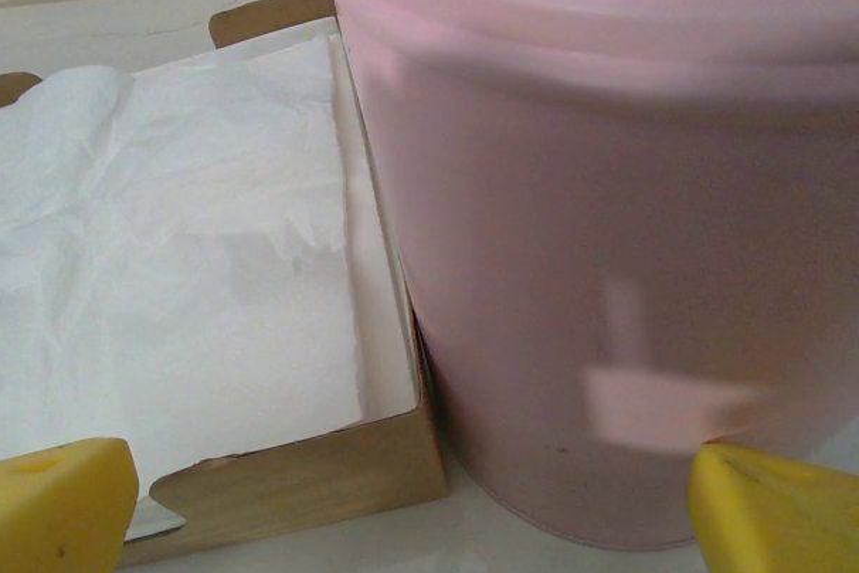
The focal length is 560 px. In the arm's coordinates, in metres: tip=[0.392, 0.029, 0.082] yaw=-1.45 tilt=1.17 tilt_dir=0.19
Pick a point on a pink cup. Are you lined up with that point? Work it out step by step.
Pink cup: pixel (604, 284)
Where the gripper would land if it went straight down: (447, 563)
Offset right in the image ≈ 0.028 m
Offset up in the image ≈ 0.006 m
Image right, in the arm's axes = (cos(yaw), sin(yaw)) = (cos(-1.45), sin(-1.45)) = (0.121, -0.993)
Image up, in the arm's axes = (-sin(yaw), cos(yaw)) = (0.993, 0.121)
Move = offset right × image right + offset up × image up = 0.028 × (0.121, -0.993) + 0.006 × (0.993, 0.121) = (0.009, -0.027) m
Goal = tip + move = (0.392, 0.029) + (0.009, -0.027) = (0.401, 0.002) m
Distance to move = √(0.009² + (-0.027)²) = 0.028 m
Lined up (within 0.02 m)? 0.028 ≥ 0.02, so no
